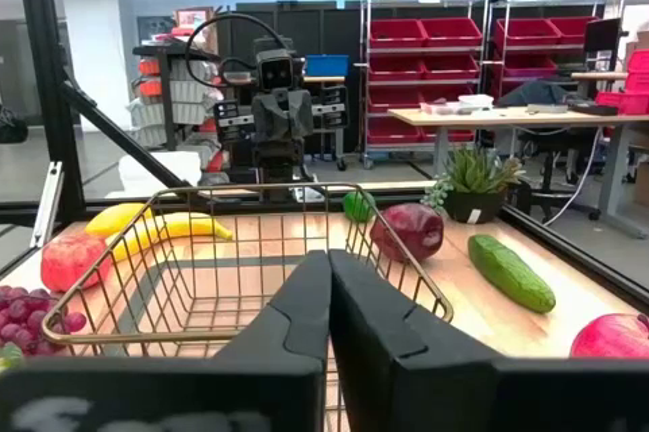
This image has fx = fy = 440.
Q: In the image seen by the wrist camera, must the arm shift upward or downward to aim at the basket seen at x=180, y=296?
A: Down, in the image.
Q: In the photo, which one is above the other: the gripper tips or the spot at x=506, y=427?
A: The gripper tips appear above the spot at x=506, y=427 in the photo.
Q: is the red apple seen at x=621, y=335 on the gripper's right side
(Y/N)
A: Y
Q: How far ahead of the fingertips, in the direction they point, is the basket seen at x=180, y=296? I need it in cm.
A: Roughly 32.1 cm.
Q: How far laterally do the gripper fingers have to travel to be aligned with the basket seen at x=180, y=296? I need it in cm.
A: Roughly 12.5 cm left.
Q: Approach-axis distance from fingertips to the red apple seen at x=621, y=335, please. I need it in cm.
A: Something like 14.0 cm.
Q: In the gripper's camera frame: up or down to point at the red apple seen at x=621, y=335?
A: Down, toward the red apple seen at x=621, y=335.
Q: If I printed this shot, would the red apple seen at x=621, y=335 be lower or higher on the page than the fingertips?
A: In the shot, the red apple seen at x=621, y=335 appears lower than the fingertips.
